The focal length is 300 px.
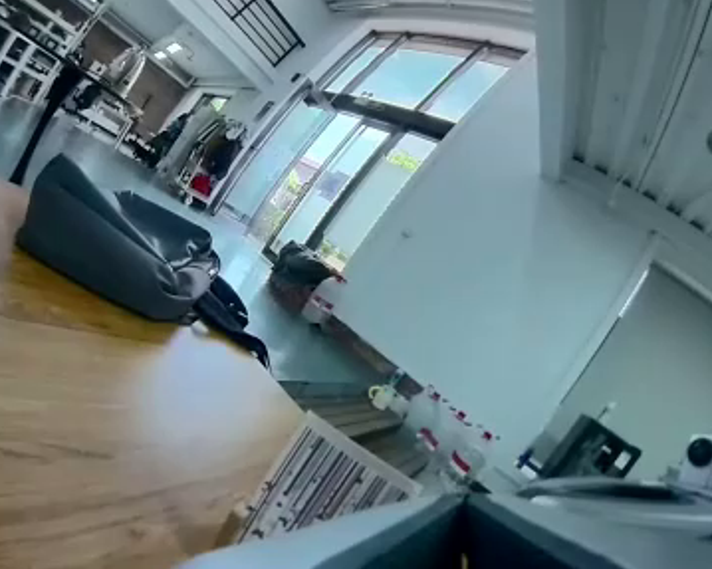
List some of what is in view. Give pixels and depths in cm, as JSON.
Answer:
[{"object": "card", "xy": [320, 478], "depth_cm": 17.4}]

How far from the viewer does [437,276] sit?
8.382 feet

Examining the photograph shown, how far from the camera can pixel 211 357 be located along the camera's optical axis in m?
0.452

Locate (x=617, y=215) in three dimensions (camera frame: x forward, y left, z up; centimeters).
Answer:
(190.4, -210.3, 70.8)

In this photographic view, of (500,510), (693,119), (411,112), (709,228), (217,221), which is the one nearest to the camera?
(500,510)

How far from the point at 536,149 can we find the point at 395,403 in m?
2.621

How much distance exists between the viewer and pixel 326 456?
0.178 meters

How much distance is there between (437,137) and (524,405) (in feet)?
10.107

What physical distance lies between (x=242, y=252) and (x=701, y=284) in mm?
4682

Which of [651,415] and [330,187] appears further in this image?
[330,187]

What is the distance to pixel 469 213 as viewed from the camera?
2585 millimetres

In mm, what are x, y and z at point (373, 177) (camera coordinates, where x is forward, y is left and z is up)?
(3729, -178, 1314)

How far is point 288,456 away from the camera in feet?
0.597

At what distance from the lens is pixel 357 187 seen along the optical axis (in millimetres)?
3797

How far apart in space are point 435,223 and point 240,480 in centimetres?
271.0

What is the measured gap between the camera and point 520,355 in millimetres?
2019

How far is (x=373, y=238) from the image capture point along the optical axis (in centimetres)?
301.5

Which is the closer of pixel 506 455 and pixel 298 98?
pixel 506 455
